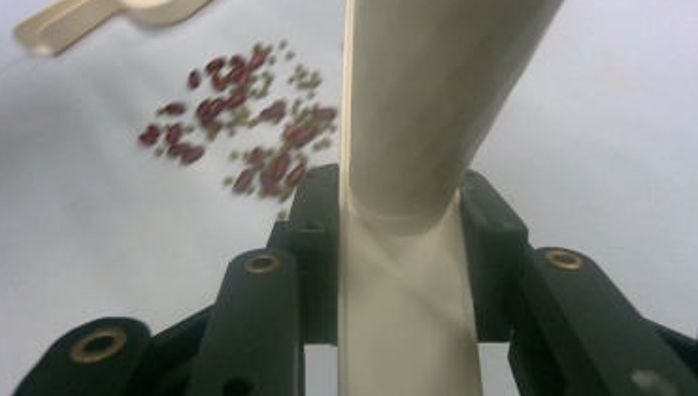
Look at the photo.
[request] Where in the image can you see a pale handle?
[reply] (414,165)
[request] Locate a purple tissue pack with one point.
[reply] not found
